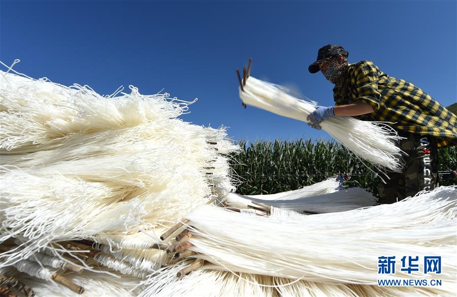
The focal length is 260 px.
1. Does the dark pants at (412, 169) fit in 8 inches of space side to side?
No
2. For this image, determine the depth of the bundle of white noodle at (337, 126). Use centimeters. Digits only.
135.6
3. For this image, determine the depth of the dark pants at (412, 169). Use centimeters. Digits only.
127.5
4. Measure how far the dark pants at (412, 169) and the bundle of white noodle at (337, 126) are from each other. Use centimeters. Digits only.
40.7
